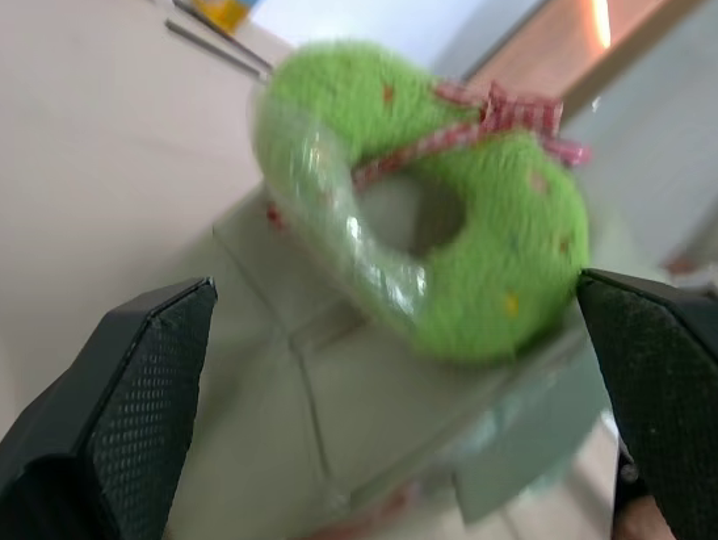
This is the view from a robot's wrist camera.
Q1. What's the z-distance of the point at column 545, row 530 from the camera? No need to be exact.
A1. 34 centimeters

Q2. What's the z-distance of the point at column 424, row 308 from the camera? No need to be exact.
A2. 10 centimeters

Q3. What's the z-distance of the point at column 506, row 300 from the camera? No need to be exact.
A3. 10 centimeters

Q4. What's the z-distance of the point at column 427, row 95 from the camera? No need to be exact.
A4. 12 centimeters

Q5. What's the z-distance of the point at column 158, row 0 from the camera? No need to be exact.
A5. 45 centimeters

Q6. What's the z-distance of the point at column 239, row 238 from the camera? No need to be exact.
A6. 15 centimeters

